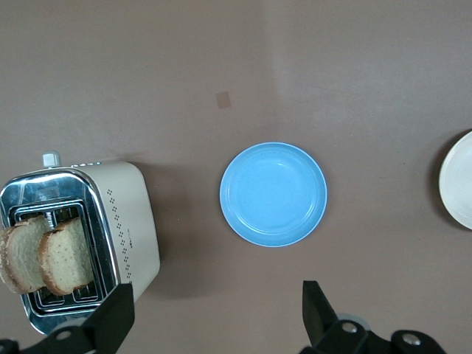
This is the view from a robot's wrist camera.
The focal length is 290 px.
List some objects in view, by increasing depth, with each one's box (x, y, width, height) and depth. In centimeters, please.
1. bread slice: [0, 215, 49, 79], 37.9 cm
2. bread slice: [38, 218, 56, 78], 39.4 cm
3. white toaster: [0, 152, 160, 182], 42.3 cm
4. blue plate: [220, 142, 107, 105], 54.9 cm

